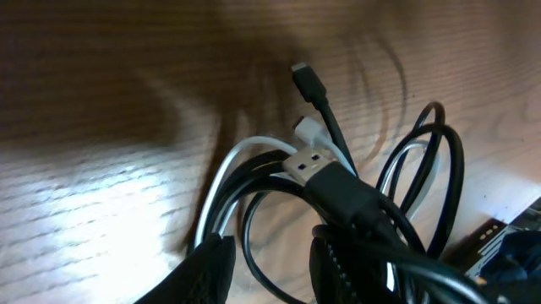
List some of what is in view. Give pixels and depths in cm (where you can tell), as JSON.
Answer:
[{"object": "white cord", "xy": [214, 184]}, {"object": "USB plug", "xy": [308, 160], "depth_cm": 9.8}]

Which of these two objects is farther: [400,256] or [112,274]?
[112,274]

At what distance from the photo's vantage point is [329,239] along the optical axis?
8.6cm

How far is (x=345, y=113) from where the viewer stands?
17.2 cm

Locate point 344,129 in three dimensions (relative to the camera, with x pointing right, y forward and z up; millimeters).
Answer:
(46, 177, 15)

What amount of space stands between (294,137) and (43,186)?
0.373ft

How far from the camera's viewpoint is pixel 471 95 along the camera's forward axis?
258 mm

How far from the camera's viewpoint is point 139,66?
10.2 centimetres

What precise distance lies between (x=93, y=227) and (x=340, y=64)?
14.6 cm

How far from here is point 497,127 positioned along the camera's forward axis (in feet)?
1.060

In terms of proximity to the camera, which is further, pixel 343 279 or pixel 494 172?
pixel 494 172

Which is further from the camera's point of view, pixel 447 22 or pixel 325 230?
pixel 447 22

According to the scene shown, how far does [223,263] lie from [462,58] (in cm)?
25.1

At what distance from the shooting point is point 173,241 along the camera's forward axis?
13.7cm

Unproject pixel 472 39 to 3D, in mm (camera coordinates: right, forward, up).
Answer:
(165, 225, 94)

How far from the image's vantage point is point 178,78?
112mm

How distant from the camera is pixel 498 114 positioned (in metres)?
0.311

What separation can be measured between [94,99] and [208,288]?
0.252 ft
